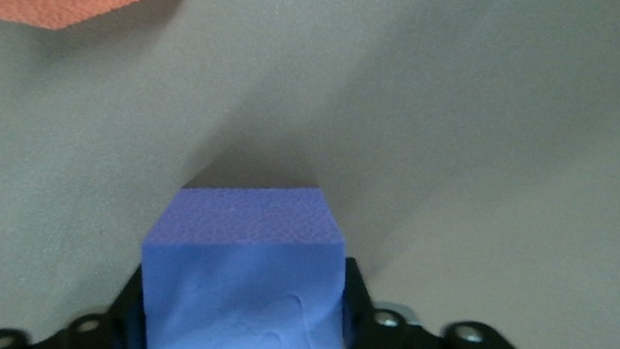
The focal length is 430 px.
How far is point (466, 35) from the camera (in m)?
0.178
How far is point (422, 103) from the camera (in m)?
0.181
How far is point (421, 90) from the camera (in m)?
0.181
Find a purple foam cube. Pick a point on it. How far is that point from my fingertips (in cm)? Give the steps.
Where the fingertips would meet: at (249, 276), depth ≈ 16.4 cm
Purple foam cube: at (244, 264), depth ≈ 12.1 cm
Forward = object depth - fingertip depth = 12.1 - 16.4 = -4.3 cm
Right of the fingertips ≈ 0.1 cm
Down from the fingertips ≈ -1.9 cm
Total distance = sqrt(forward^2 + right^2 + down^2) = sqrt((-4.3)^2 + 0.1^2 + (-1.9)^2) = 4.7 cm
